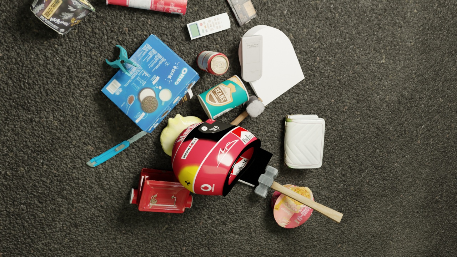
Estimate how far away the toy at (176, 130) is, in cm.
111.8
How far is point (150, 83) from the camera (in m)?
0.972
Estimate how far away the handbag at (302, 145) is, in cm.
125.0
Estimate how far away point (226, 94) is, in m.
1.056
